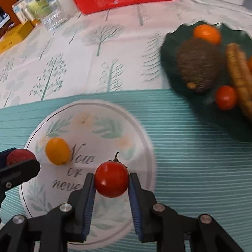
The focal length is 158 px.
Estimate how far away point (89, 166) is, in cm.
18.9
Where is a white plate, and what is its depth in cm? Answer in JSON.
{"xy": [136, 123], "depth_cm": 19.3}
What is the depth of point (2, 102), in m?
0.31
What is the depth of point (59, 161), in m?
0.18
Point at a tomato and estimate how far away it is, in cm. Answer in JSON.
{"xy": [111, 182], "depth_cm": 11.1}
